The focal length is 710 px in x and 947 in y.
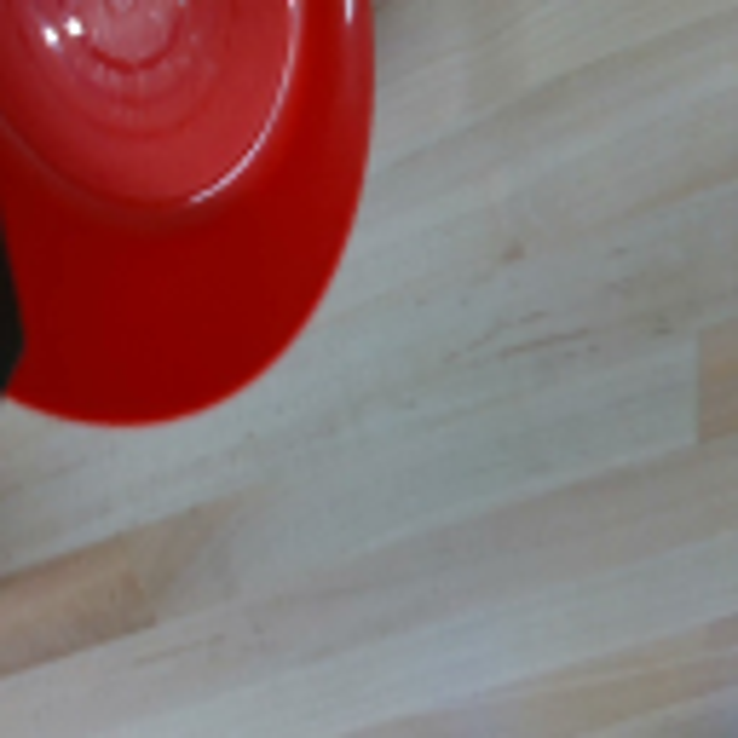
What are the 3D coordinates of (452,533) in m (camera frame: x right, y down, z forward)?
(0.030, 0.046, 0.262)

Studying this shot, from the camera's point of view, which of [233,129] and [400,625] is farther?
[400,625]

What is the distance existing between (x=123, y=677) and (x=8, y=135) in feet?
0.559

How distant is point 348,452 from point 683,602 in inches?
5.69

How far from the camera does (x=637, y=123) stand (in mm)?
197

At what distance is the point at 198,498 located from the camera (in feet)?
0.818

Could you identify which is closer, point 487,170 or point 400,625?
point 487,170

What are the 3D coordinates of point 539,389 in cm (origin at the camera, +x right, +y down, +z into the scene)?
(5.6, 0.5, 23.5)

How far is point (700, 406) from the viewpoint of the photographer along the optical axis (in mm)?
241

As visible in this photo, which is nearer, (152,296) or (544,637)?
(152,296)

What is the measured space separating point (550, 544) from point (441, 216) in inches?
4.44

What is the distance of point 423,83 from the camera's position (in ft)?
0.621

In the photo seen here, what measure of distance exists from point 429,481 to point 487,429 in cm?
2.5

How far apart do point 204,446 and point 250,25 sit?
0.106m

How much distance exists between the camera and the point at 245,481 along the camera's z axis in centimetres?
24.7

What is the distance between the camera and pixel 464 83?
19.0cm

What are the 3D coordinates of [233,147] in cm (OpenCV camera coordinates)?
(-3.6, -4.4, 19.0)

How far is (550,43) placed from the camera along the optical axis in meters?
0.186

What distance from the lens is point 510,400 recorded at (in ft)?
0.775

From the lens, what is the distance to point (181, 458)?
0.241 m

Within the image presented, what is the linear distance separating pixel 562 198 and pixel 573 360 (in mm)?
44
